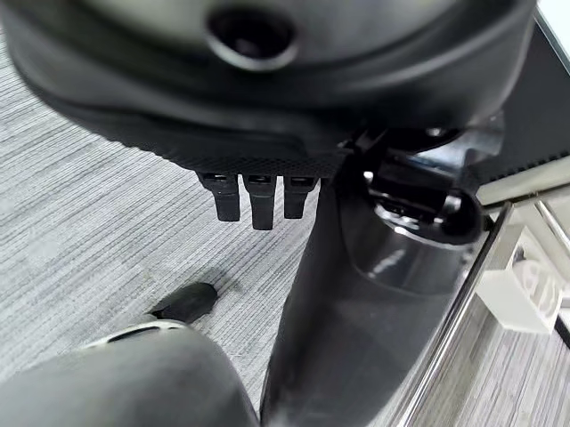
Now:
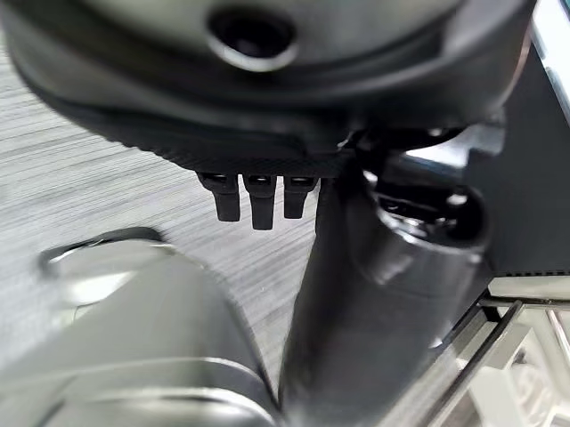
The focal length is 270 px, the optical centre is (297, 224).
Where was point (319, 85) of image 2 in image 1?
on the gripper
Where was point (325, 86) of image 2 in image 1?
on the gripper
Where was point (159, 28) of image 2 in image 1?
on the gripper
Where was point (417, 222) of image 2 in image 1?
on the gripper
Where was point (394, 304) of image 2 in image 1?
on the gripper
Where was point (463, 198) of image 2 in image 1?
on the gripper
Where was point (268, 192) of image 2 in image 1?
on the gripper
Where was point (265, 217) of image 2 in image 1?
on the gripper
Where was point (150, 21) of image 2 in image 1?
on the gripper
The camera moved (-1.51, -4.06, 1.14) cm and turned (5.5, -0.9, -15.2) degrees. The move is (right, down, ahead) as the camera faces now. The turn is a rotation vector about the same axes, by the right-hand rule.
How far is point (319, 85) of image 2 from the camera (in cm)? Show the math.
In image 1: it moves with the camera, so can't triangulate
Depth by eye ~ 4.6 cm
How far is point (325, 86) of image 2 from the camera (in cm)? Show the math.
In image 1: it moves with the camera, so can't triangulate
Depth by eye ~ 4.6 cm
